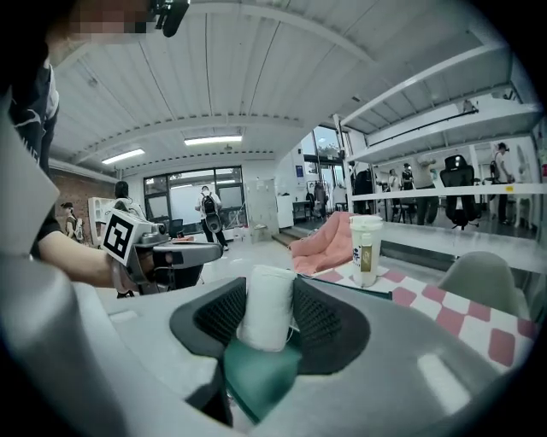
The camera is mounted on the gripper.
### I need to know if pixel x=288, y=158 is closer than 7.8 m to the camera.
yes

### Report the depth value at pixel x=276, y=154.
4.42 m

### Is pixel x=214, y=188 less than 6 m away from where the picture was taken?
yes

